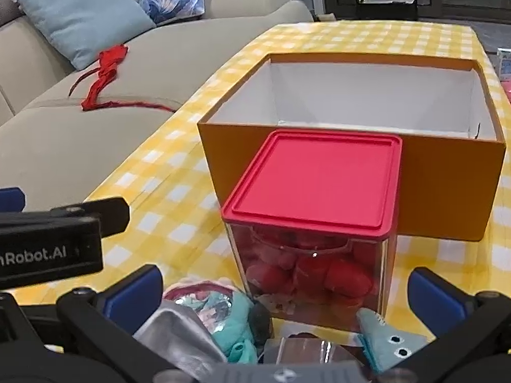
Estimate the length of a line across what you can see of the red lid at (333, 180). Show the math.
Actual size ≈ 11.6 cm
Opposite edges: (245, 171), (397, 188)
Size in pixels = √((397 − 245)² + (188 − 171)²) = 153 px
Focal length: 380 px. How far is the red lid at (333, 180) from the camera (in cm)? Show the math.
Distance from the camera = focal length × actual size / size in pixels = 380 × 11.6 / 153 = 28.8 cm
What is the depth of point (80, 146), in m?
0.638
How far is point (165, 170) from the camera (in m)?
0.525
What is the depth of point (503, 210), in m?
0.374
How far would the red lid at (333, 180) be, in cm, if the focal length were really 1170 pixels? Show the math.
Distance from the camera = focal length × actual size / size in pixels = 1170 × 11.6 / 153 = 88.7 cm
